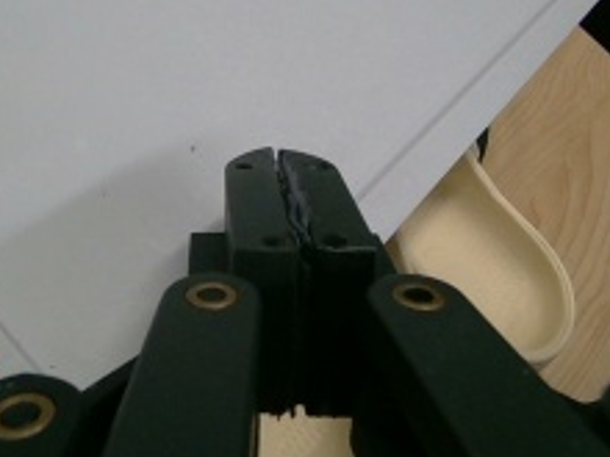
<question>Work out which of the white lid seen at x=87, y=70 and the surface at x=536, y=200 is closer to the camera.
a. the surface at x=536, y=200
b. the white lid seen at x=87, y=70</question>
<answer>b</answer>
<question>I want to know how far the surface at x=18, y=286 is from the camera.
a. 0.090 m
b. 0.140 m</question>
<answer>a</answer>
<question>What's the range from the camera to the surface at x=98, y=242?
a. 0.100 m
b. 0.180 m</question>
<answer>a</answer>
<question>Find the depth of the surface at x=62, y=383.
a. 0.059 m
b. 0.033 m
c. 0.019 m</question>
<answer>a</answer>
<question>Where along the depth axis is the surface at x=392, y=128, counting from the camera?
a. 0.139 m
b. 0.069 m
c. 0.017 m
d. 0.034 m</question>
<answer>a</answer>
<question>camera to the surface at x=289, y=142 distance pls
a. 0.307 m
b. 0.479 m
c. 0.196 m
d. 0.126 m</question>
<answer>d</answer>
